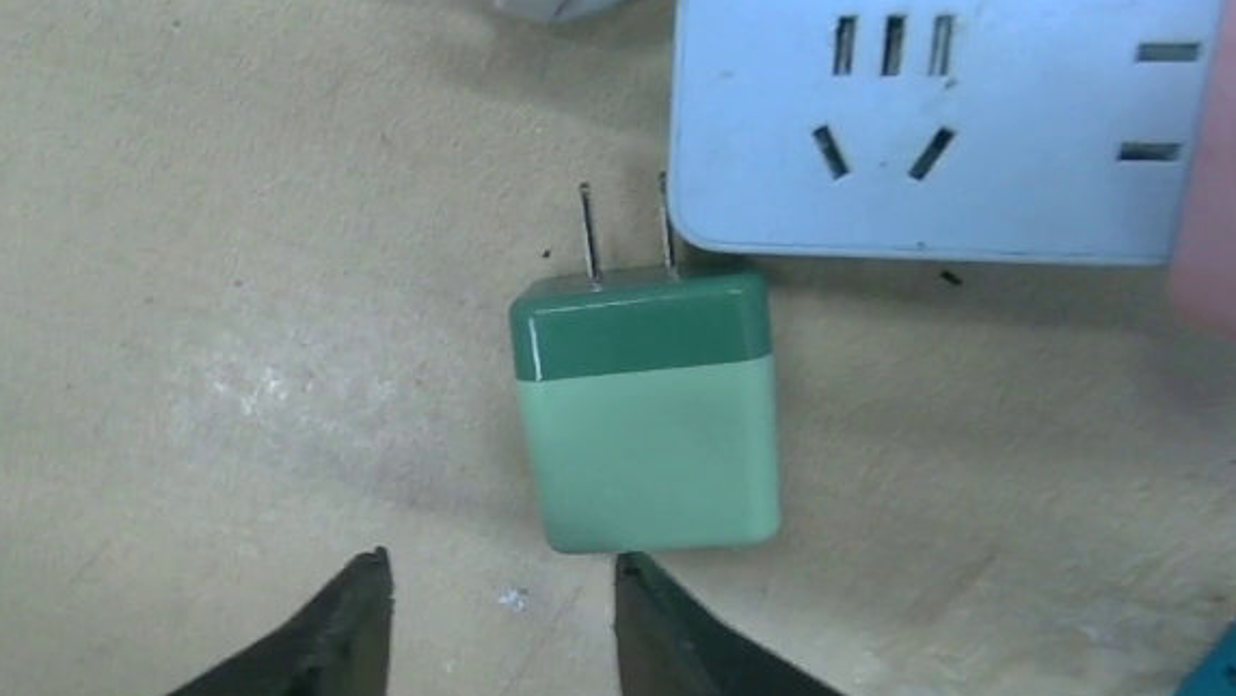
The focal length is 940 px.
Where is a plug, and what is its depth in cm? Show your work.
Pixel: (642, 342)
Opposite edges: (517, 372), (772, 358)
Size in the image = sqrt((772 - 517)^2 + (372 - 358)^2) = 255 px
Actual size: about 4.1 cm
Distance = focal length * actual size / size in the image = 940 * 4.1 / 255 = 15.1 cm
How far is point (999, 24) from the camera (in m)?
0.126
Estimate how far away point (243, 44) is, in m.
0.172
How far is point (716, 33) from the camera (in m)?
0.133
